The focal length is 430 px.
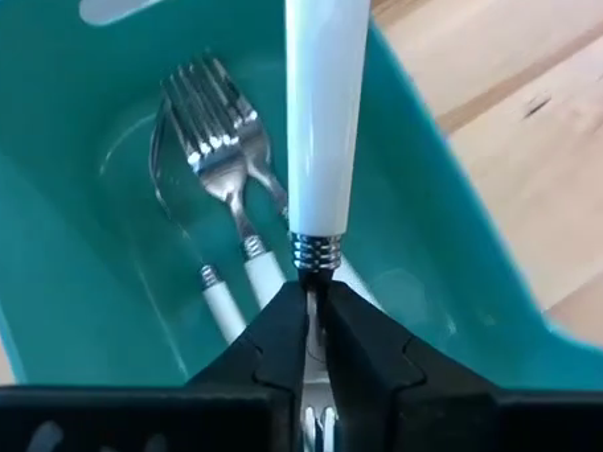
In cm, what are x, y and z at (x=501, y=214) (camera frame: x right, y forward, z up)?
(9.0, 19.8, 0.5)

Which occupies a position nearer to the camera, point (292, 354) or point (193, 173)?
point (292, 354)

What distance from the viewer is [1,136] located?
13.2cm

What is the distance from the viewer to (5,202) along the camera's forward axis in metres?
0.126

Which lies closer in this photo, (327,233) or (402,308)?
(327,233)

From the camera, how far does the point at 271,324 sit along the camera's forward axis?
0.257ft

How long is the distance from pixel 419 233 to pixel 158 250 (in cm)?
11.2

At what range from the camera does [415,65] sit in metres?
0.208

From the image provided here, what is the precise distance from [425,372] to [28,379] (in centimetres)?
9.9

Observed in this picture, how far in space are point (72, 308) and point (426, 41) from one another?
193 millimetres

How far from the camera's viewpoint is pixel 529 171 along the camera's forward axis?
201 millimetres

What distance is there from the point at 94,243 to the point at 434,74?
0.170 m

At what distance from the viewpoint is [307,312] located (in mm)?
90

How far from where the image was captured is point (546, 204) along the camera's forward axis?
0.199m

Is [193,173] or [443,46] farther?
[443,46]

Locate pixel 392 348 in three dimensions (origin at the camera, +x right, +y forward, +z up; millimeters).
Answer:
(15, 70, -20)

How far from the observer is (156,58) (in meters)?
0.170
